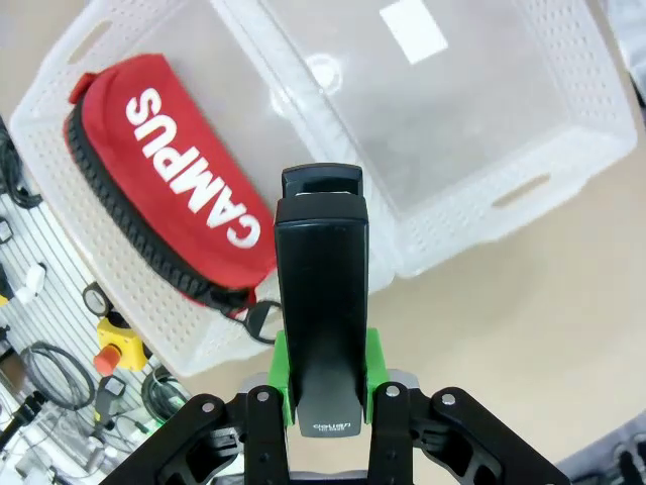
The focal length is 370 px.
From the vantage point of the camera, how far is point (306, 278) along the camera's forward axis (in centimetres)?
10.2

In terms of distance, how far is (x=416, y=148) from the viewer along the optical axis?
11.07 inches

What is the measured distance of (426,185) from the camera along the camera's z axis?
29.2cm

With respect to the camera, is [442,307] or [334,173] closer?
[334,173]

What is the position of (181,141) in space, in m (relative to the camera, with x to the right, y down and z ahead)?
(-0.107, -0.081, 0.254)

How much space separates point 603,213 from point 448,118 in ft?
0.615

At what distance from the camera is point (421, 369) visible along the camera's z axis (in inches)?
14.61

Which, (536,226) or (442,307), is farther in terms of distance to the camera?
(442,307)

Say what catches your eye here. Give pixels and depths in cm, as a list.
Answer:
- red pouch (172, 172): 24.7 cm
- black stapler (321, 303): 10.6 cm

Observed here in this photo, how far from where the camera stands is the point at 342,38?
9.94 inches

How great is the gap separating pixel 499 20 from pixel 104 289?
39.8cm

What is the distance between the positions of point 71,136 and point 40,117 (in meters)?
0.115

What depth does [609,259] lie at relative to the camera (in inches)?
11.85

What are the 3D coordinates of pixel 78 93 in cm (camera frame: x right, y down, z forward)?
(-17.7, -11.2, 20.5)

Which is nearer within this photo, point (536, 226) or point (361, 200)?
point (361, 200)

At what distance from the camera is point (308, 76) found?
265mm

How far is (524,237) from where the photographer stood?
30.3 cm

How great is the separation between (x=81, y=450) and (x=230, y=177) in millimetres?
897
